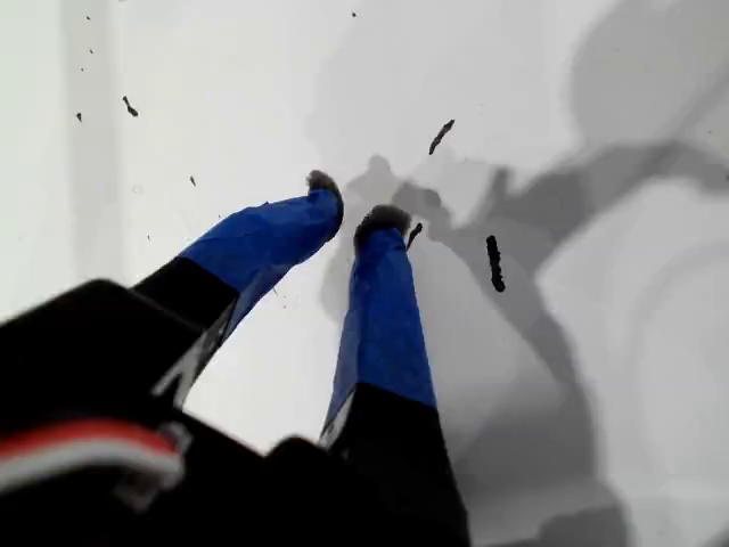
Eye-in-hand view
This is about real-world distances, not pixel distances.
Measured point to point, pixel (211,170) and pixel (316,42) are 6.5 cm apart.
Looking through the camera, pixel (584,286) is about 16.2 cm away.
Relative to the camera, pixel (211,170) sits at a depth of 22.0 cm.
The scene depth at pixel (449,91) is 17.0 cm.
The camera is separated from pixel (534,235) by 16.6 cm.
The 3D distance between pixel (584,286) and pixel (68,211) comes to 23.0 cm.
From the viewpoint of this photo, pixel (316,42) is 18.8 cm away.
